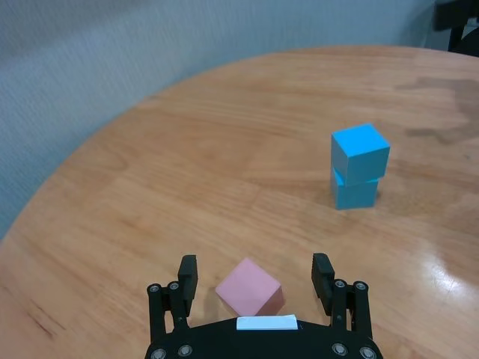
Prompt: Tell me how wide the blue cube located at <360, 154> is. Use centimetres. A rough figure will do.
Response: about 4 centimetres

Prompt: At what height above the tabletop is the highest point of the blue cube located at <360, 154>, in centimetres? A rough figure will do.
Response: about 6 centimetres

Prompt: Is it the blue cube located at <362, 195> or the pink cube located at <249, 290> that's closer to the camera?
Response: the pink cube

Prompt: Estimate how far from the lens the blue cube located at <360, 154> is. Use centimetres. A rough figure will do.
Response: about 20 centimetres

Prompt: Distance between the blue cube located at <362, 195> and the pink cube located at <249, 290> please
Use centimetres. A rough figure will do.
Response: about 12 centimetres

